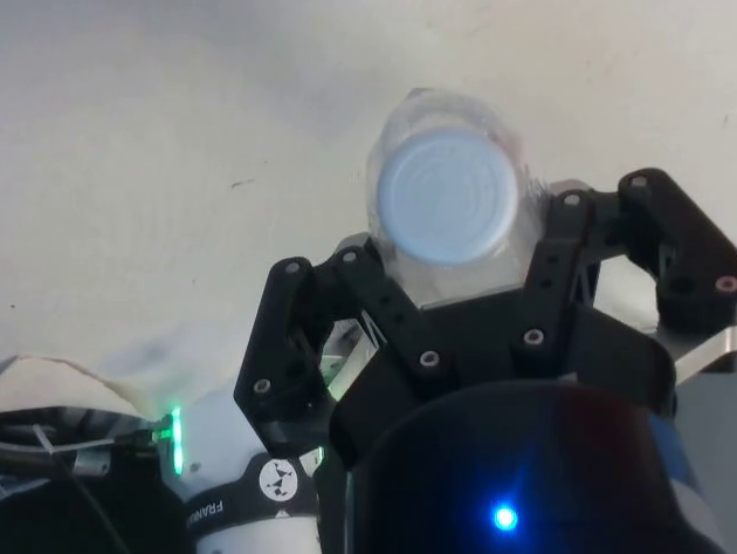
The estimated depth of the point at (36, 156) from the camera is 0.40 metres.
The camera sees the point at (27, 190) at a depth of 0.43 metres.
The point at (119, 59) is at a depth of 0.36 metres.
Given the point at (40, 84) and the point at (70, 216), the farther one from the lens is the point at (70, 216).
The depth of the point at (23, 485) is 0.82 metres.
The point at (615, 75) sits 0.44 metres from the camera.
